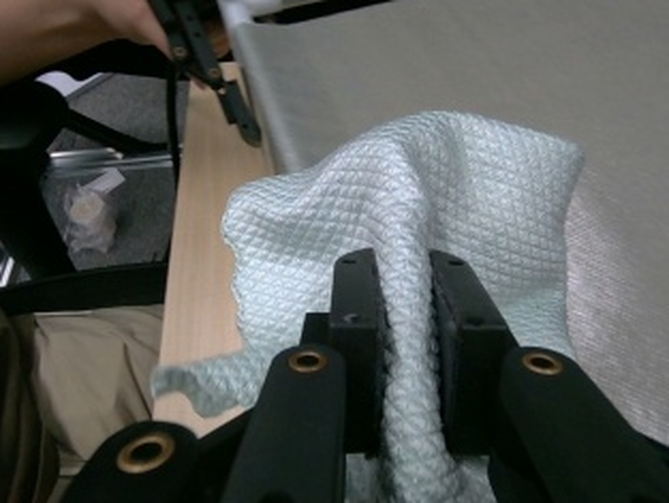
- What's the length of the vector from the black chair at (28, 135) to the surface at (313, 298)? Measure in centimeters.
- Roughly 38.9 centimeters
- Say whether the surface at (234, 431) sits closer to the lens than the black chair at (28, 135) does. Answer yes or no.
- Yes
- Nearer to camera: the surface at (640, 450), or the surface at (469, 409)?
- The surface at (640, 450)
- Please tell me whether the surface at (313, 298) or the surface at (178, 315) is farther from the camera.
- The surface at (178, 315)
- Farther one, the surface at (447, 465) or the surface at (541, 232)?
- The surface at (541, 232)
